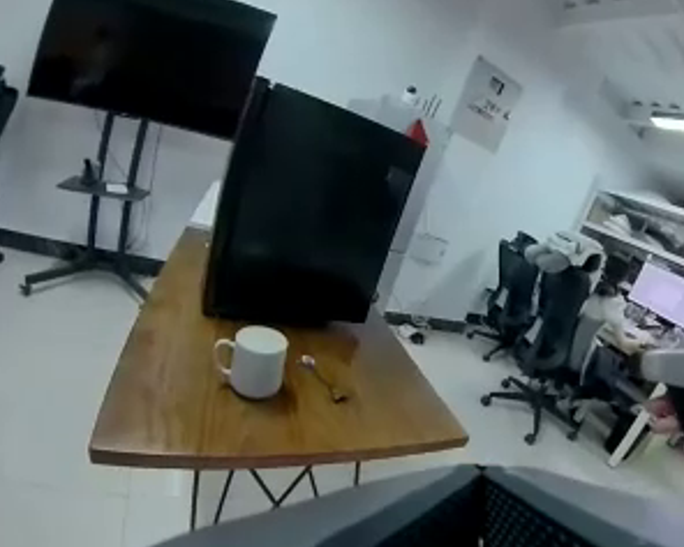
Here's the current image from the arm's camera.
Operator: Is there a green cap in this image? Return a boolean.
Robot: false
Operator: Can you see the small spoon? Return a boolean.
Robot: true
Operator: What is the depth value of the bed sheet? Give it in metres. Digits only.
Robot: can't see any bed sheet
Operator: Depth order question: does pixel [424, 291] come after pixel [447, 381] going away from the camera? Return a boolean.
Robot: true
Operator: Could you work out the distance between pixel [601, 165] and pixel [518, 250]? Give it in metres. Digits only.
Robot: 1.61
